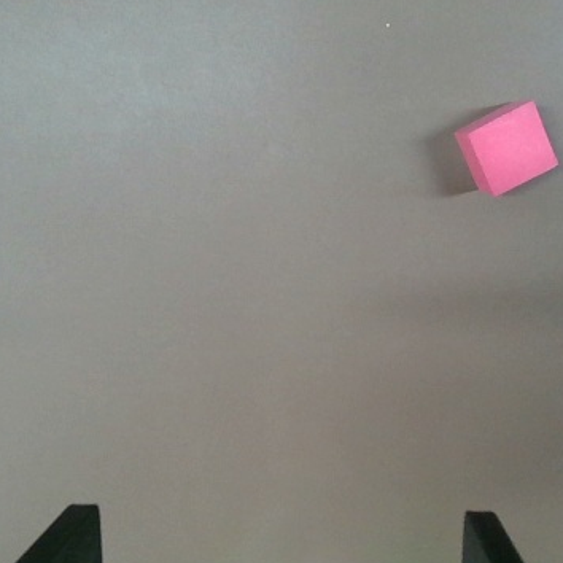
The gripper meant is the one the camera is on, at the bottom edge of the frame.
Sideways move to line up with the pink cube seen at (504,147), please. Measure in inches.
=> Right by 6.4 in.
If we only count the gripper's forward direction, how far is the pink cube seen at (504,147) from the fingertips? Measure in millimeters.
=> 366 mm.
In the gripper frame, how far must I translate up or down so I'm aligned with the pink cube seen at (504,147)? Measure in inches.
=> Up by 6.6 in.
